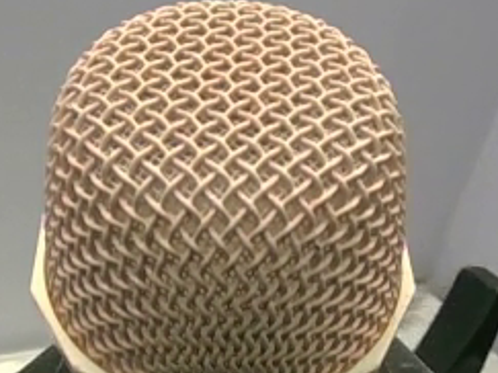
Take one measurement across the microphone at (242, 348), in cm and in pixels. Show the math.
Actual size ≈ 4.2 cm
Edges: (49, 326), (379, 365)
Size in pixels = √((379 − 49)² + (365 − 326)²) = 332 px
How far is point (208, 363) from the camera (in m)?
0.094
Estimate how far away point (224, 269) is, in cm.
8.6
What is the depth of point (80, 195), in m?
0.088
